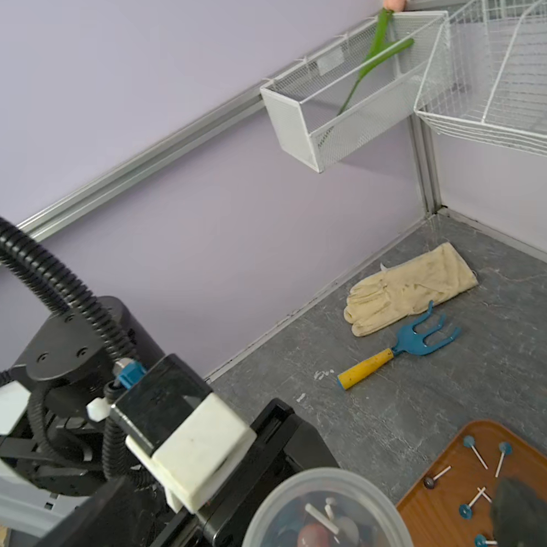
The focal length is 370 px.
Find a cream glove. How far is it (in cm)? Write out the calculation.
Position in the image: (390, 295)
Edge pixels: (344, 313), (466, 263)
Apparent size = √((466 − 344)² + (313 − 263)²) = 132 px
Physical size ≈ 24.6 cm
Distance from the camera = focal length × physical size ÷ apparent size = 370 × 24.6 ÷ 132 = 69.0 cm
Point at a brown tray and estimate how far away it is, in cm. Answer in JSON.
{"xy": [441, 532], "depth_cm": 43.9}
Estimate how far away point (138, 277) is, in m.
0.645
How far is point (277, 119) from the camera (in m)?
0.599
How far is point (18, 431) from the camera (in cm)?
26.5
